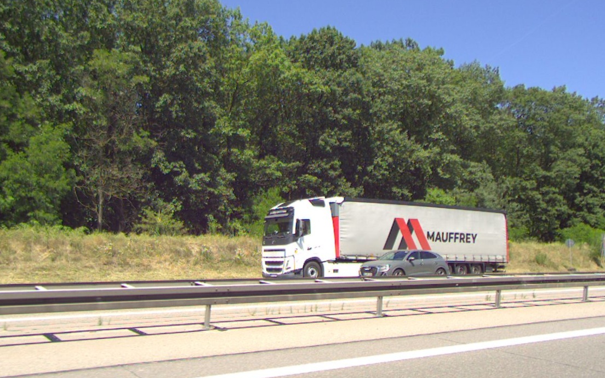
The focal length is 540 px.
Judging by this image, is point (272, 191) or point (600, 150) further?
point (600, 150)

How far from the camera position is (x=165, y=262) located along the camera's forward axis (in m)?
29.7

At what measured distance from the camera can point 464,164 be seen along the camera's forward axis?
73.7 meters

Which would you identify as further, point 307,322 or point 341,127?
point 341,127

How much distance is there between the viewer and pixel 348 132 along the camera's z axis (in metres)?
56.7

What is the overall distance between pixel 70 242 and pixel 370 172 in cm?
4234

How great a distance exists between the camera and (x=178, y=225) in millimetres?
36748

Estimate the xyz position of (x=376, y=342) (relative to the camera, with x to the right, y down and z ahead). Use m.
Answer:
(1.02, 2.09, 7.72)

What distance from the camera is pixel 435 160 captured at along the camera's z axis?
210 feet

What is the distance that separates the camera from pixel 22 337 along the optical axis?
692cm

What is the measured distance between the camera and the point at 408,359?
6.72 metres

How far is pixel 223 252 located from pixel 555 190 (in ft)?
195

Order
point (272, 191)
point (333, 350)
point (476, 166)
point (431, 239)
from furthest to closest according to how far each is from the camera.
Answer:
1. point (476, 166)
2. point (272, 191)
3. point (431, 239)
4. point (333, 350)

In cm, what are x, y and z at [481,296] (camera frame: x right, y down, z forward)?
(460, 273, 1478)

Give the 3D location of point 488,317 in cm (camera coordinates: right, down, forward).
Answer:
(343, 233, 1058)

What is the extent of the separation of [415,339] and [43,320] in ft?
19.9

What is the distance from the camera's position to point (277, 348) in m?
6.89

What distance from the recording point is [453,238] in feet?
105

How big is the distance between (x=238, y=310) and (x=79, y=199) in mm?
40613

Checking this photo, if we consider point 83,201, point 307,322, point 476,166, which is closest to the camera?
point 307,322

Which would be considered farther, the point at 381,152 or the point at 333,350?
the point at 381,152

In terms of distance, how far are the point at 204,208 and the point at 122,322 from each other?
3796cm

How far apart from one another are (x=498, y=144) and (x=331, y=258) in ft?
204
